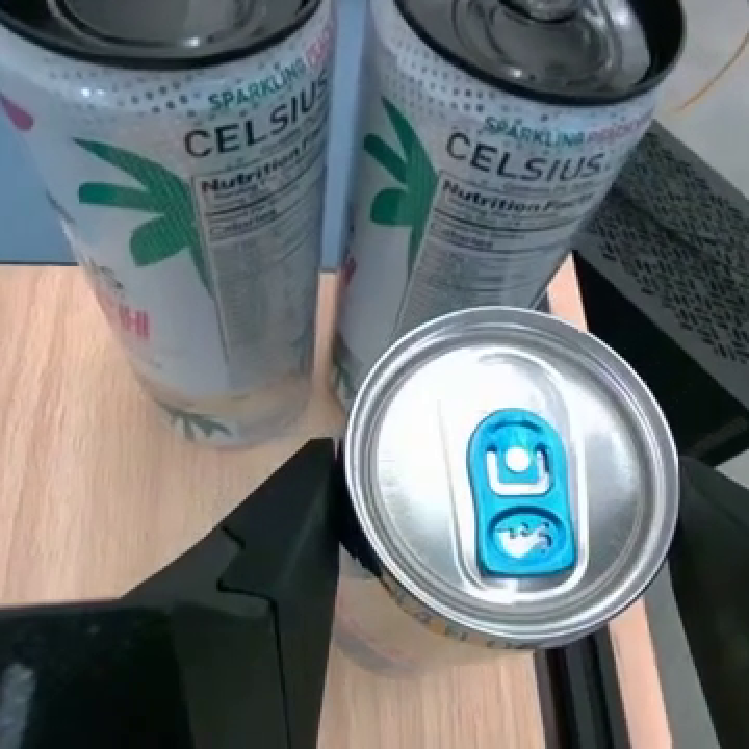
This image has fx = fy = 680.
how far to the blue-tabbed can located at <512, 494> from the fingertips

1.0 cm

